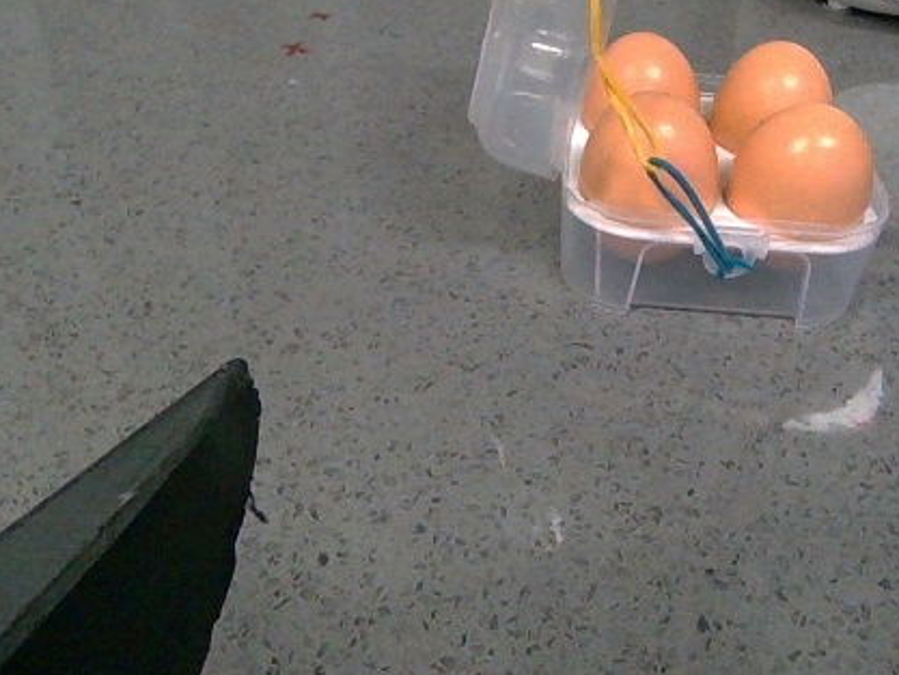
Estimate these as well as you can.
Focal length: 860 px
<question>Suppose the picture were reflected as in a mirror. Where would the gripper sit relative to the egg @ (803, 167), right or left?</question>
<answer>right</answer>
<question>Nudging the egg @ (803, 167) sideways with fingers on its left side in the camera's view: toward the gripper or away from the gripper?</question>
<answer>away from the gripper</answer>
